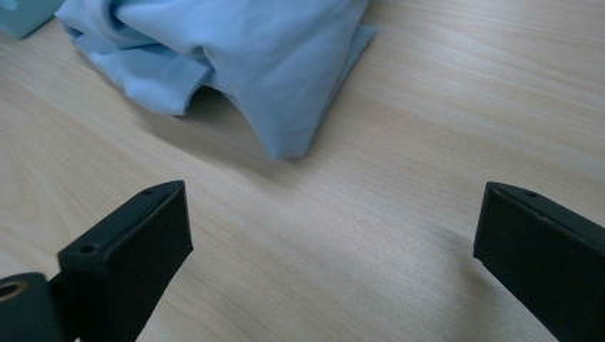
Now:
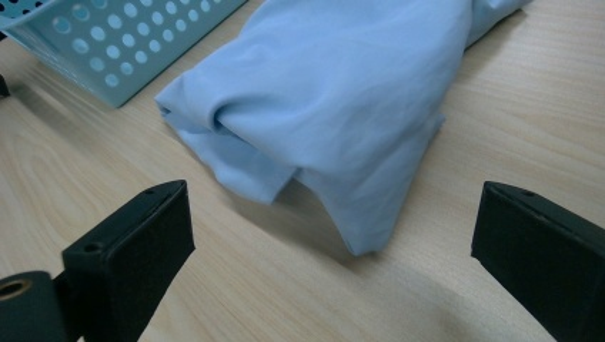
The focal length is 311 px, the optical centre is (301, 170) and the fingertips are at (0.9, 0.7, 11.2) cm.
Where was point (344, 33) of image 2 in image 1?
out of view
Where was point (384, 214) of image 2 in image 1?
[302, 110]
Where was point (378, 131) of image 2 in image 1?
[289, 13]
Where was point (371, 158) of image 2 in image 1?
[282, 42]
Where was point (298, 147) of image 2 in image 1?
[195, 23]
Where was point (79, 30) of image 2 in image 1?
out of view
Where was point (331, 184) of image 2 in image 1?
[235, 66]
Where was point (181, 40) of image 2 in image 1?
out of view
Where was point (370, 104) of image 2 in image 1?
out of view
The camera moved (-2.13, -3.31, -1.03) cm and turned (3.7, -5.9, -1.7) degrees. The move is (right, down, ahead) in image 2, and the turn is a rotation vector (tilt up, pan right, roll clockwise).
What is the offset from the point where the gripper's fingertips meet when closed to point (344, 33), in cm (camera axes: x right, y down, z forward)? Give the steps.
Same point in image 1: out of view, so can't triangulate
Depth ~ 17.4 cm
Right of the camera = (x - centre x) * depth / focal length = (344 - 301) * 17.4 / 311 = 2.4 cm
Down from the camera = (y - centre y) * depth / focal length = (33 - 170) * 17.4 / 311 = -7.7 cm
From the fingertips = (right, down, depth) - fingertips = (2.4, -7.7, 17.4) - (0.9, 0.7, 11.2) = (1.5, -8.4, 6.2) cm
Between the fingers? no
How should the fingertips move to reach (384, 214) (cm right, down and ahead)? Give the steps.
Same point in image 1: (302, 110)
Lens distortion: small
Without the rotation = (302, 110) rotated by (-3.7, 5.9, 1.7) degrees = (335, 131)
Disparity in y = 131 - 214 = -83 px
Pixels from centre = 131 - 170 = -39 px
Depth = (focal length * move down - pixels from centre * move ahead) / disparity = (311 * (-3.31) - (-39) * (-1.03)) / (-83) = (-1029.41 - 40.17) / (-83) = -1069.58 / (-83) = 12.9 cm
Right of the camera = (x - centre x) * depth / focal length = (384 - 301) * 12.9 / 311 = 3.4 cm
Down from the camera = (y - centre y) * depth / focal length = (214 - 170) * 12.9 / 311 = 1.8 cm
From the fingertips = (right, down, depth) - fingertips = (3.4, 1.8, 12.9) - (0.9, 0.7, 11.2) = (2.5, 1.1, 1.7) cm
Between the fingers? maybe
